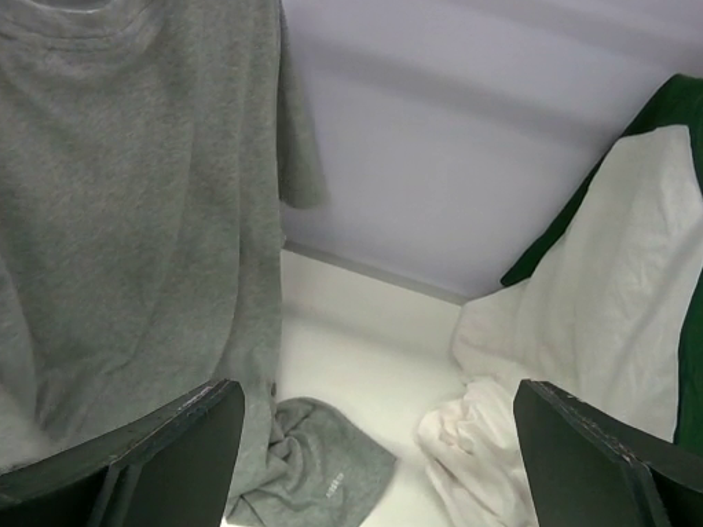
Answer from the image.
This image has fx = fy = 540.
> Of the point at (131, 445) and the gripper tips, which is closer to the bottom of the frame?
the point at (131, 445)
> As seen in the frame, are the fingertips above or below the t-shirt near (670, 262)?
below
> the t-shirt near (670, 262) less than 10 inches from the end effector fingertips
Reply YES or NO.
NO
